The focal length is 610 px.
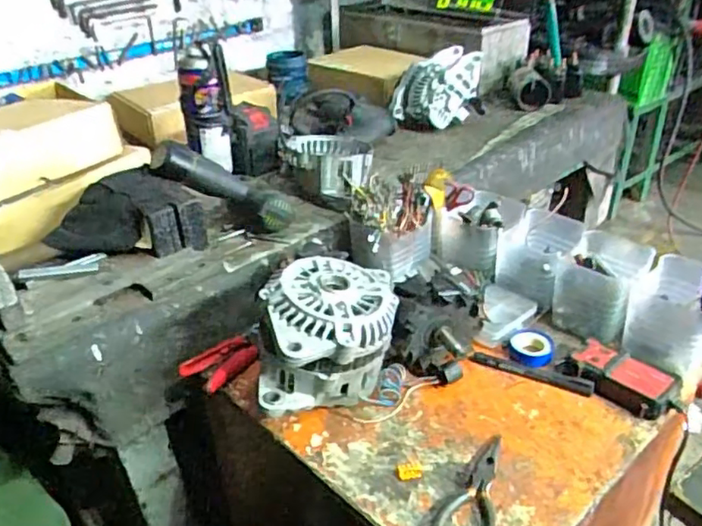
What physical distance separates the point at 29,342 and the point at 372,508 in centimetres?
39.6

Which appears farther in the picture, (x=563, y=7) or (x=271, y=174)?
(x=563, y=7)

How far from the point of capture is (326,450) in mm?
616

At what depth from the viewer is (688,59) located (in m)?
1.944

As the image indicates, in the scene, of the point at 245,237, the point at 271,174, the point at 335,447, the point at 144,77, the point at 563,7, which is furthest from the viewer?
the point at 563,7

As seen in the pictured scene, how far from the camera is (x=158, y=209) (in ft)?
2.374

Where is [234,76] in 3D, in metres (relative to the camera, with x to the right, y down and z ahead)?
(-0.260, -0.418, 1.360)

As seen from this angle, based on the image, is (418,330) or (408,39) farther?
(408,39)

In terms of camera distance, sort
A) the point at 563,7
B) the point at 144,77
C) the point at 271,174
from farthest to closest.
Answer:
the point at 563,7
the point at 144,77
the point at 271,174

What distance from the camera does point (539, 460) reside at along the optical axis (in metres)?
0.598

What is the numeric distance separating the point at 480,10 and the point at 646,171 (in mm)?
1054

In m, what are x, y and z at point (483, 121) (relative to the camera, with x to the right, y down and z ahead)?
(0.260, -0.278, 1.195)

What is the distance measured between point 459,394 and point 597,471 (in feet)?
0.522

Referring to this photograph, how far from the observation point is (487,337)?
2.434ft

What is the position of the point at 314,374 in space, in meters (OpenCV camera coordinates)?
(-0.037, 0.113, 0.620)

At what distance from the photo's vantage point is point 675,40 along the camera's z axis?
1851mm

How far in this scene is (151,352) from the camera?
715 mm

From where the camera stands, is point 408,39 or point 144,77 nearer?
point 144,77

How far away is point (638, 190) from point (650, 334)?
1862mm

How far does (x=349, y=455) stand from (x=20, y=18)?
1.033 metres

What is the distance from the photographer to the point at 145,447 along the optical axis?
0.758 m

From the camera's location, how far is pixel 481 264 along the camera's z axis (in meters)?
0.845

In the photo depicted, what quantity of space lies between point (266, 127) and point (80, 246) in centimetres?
41.3
